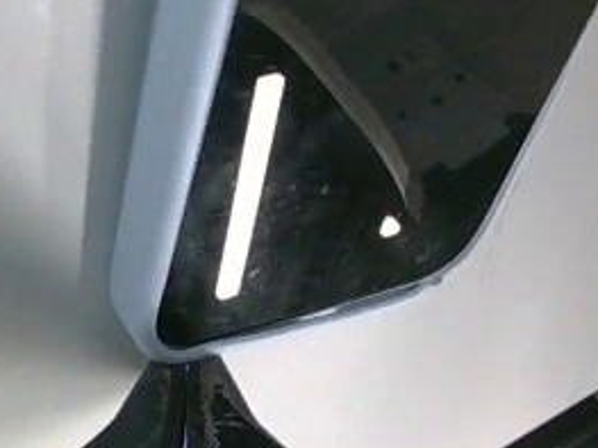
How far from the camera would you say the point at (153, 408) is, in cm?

Somewhere near 11.0 cm.

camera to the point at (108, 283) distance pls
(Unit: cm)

Somewhere near 12.8 cm.

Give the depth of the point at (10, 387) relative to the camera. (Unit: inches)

The point at (10, 387) sits about 5.1 in away.

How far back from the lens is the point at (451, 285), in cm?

19.6 cm from the camera.

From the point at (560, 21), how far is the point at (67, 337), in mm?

roughly 96 mm

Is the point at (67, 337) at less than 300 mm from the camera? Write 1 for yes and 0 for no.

1

